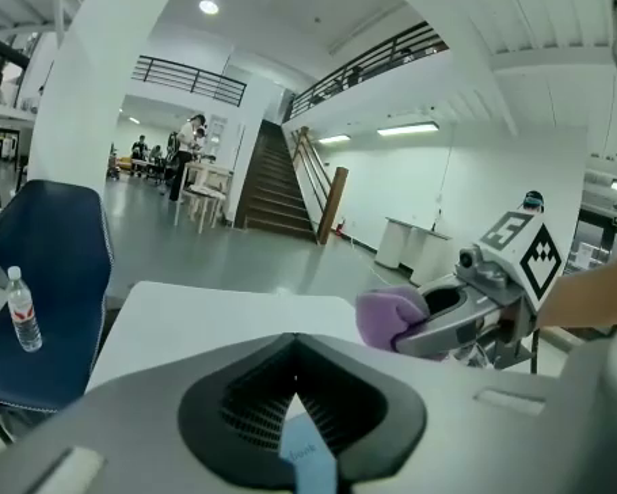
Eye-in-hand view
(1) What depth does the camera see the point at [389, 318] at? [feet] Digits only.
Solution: 0.5
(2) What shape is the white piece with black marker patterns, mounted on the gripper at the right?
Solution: a cube
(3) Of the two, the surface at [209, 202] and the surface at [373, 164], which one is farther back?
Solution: surface at [373, 164]
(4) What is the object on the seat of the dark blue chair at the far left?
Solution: a clear water bottle
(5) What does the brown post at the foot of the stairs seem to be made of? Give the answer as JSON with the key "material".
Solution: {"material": "wood"}
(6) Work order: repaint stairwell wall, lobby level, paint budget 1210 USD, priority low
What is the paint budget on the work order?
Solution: 1210 USD
